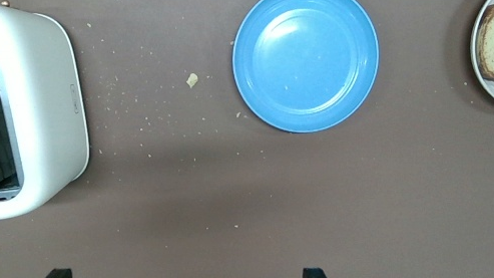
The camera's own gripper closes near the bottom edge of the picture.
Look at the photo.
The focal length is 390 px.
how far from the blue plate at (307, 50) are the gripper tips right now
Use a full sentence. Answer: The distance from the fingertips to the blue plate is 43.0 cm.
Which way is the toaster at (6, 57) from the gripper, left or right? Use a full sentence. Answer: Compared with the jaws, the toaster is off to the left.
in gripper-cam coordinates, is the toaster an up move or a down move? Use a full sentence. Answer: Aiming the end effector at the toaster requires, in the camera image, a move up.
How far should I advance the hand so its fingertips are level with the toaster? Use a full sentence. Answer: The along-axis distance from the fingertips to the toaster works out to 22.1 cm.
